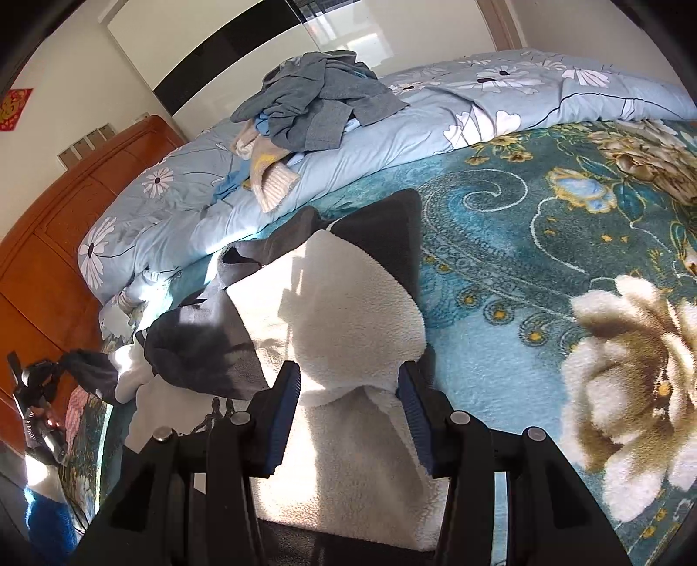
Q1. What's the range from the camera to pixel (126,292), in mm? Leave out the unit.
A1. 559

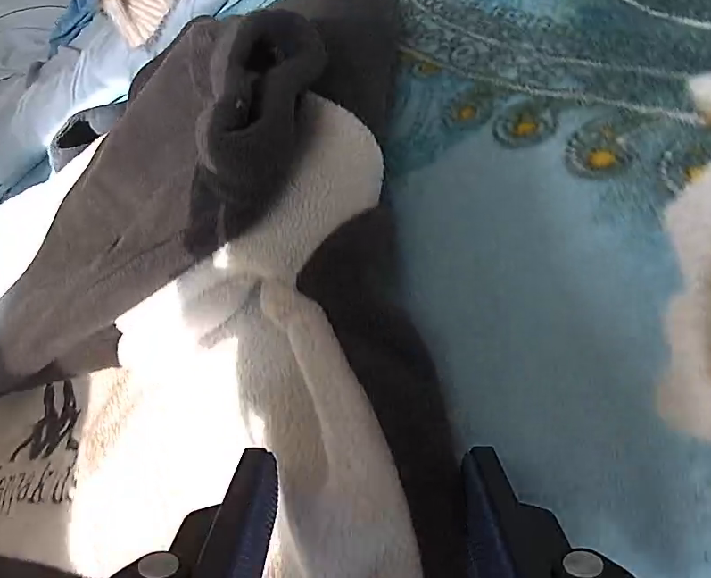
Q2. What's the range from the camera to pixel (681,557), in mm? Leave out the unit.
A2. 85

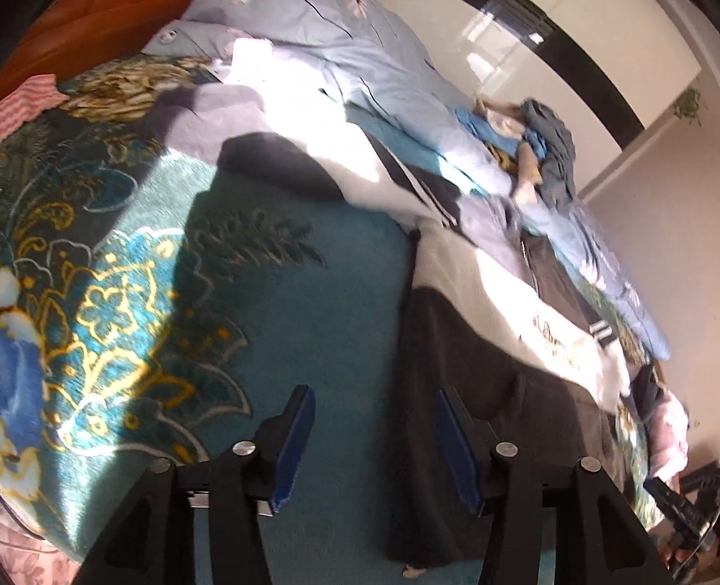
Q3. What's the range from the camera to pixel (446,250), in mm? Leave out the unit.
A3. 281

